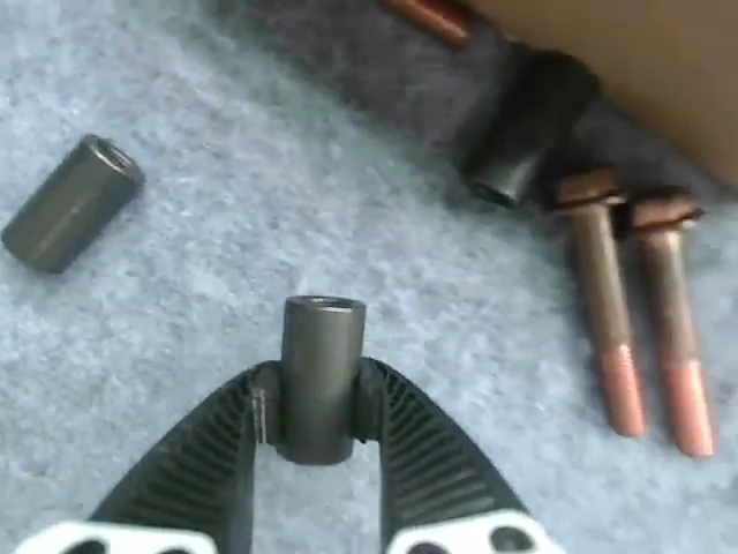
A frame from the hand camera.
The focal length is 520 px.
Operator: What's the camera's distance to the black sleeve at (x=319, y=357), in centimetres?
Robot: The camera is 11.0 centimetres from the black sleeve at (x=319, y=357).
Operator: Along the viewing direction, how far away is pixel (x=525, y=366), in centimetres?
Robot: Pixel (x=525, y=366) sits about 14.6 centimetres away.
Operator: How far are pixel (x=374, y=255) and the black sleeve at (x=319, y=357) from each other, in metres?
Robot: Close to 0.042 metres.
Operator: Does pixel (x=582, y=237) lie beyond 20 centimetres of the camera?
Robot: No.
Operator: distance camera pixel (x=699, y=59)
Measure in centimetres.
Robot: 9.0 centimetres, roughly.
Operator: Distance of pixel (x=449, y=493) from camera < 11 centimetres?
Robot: Yes.
